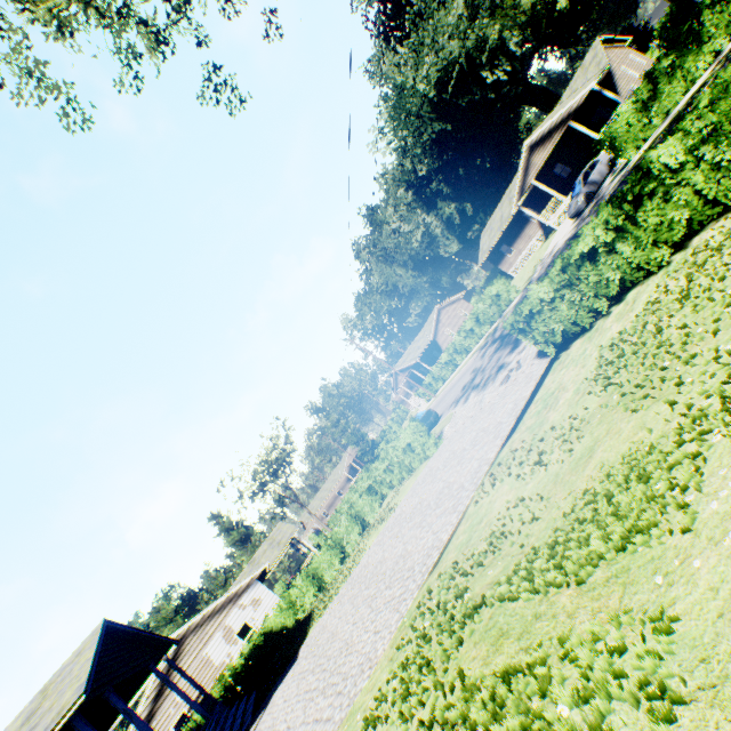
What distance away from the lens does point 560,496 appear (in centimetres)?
521

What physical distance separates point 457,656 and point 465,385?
22.8m

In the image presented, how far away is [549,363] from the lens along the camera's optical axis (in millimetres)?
12000

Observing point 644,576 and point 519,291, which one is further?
point 519,291

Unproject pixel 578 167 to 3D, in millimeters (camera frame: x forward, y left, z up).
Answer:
(34594, -20162, 18756)

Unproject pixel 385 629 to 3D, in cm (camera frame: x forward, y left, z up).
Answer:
(737, -40, -533)

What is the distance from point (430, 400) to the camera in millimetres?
48000

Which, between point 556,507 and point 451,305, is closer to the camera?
point 556,507

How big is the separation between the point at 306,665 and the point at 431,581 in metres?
7.21

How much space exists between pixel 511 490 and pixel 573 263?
5852mm

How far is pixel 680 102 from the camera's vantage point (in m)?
17.8

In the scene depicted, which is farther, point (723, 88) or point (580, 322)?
point (580, 322)

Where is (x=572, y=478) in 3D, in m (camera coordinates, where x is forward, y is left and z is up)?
(5.28, -2.99, -1.62)

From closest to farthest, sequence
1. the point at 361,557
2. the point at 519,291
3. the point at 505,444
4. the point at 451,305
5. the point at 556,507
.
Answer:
the point at 556,507
the point at 505,444
the point at 361,557
the point at 519,291
the point at 451,305

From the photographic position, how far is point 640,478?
3957 mm

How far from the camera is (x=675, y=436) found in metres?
4.02

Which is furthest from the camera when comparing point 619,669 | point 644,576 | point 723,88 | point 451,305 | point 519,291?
point 451,305

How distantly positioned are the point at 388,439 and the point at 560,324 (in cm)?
5017

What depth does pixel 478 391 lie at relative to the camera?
64.2ft

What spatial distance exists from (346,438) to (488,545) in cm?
5854

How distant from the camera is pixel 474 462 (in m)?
10.6

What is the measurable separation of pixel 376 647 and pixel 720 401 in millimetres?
7053

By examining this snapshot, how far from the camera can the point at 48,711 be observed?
10156 mm
